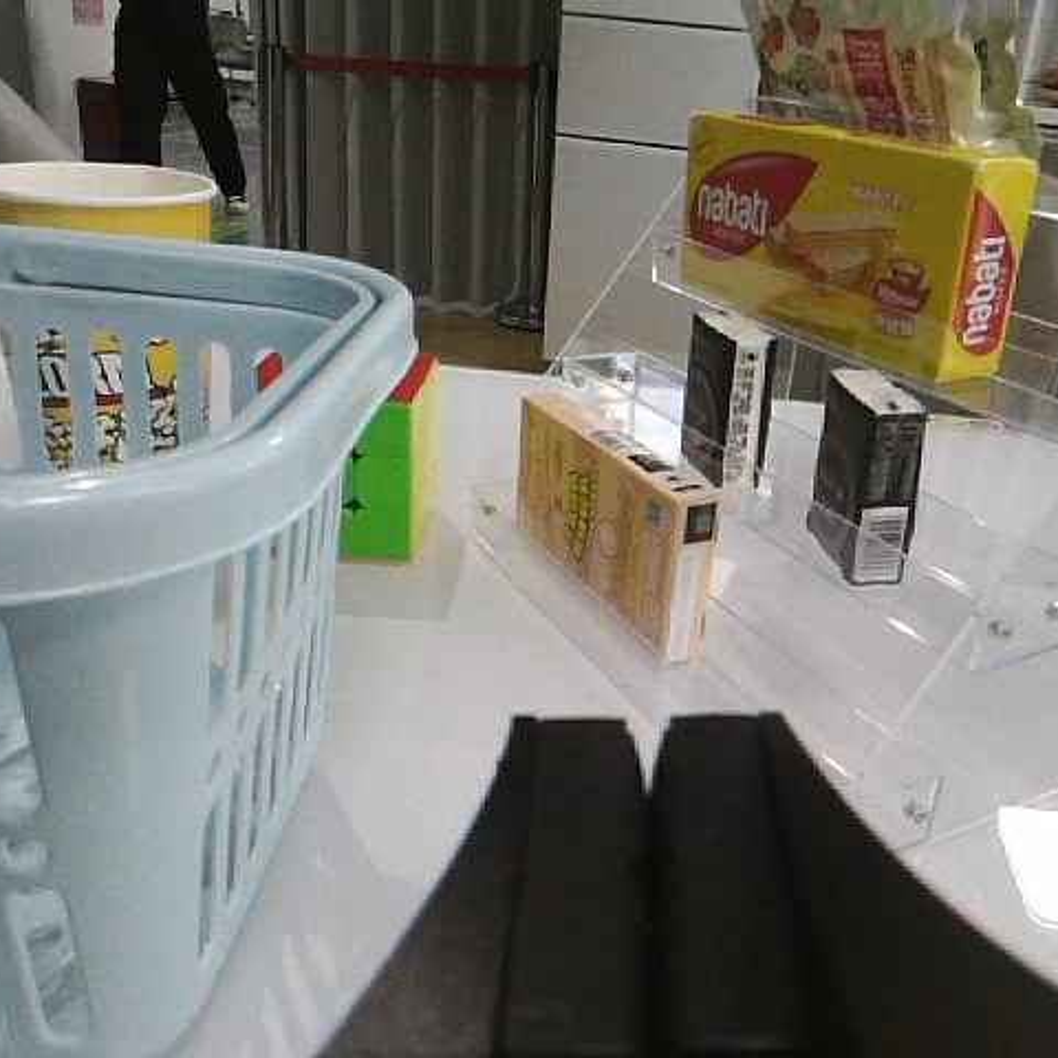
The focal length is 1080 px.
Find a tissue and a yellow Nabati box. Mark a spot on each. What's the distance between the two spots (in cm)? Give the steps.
Tissue: at (865, 477), depth ≈ 41.4 cm
Yellow Nabati box: at (856, 232), depth ≈ 47.9 cm
Difference across the image ≈ 11.0 cm
Depth difference = 47.9 − 41.4 = 6.5 cm
Total distance = √(difference across the image² + depth difference²) = √(11.0² + 6.5²) = 12.8 cm
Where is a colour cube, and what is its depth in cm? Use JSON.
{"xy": [389, 463], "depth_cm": 56.0}
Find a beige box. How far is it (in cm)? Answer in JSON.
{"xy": [616, 519], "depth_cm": 51.3}
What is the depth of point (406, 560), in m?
0.58
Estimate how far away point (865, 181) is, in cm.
46.9
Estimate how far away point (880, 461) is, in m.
0.41
